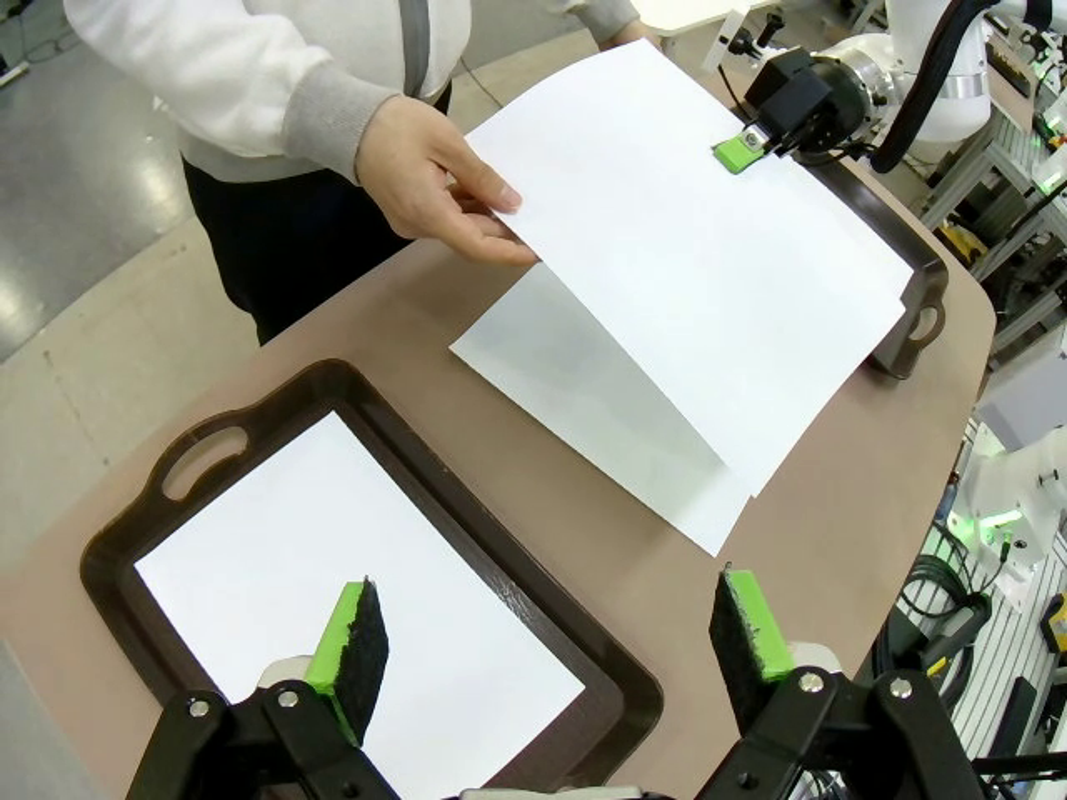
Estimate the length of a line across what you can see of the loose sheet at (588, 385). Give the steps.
Real size: about 29.6 cm
Edges: (492, 305), (740, 511)
Size in the image = sqrt((740 - 492)^2 + (511 - 305)^2) = 322 px
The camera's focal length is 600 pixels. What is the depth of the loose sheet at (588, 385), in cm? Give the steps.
Distance from the camera = focal length * real size / size in the image = 600 * 29.6 / 322 = 55.2 cm
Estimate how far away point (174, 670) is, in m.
0.366
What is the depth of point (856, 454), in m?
0.574
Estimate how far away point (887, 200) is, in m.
0.754
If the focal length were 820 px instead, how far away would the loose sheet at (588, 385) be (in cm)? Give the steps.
Distance from the camera = focal length * real size / size in the image = 820 * 29.6 / 322 = 75.4 cm
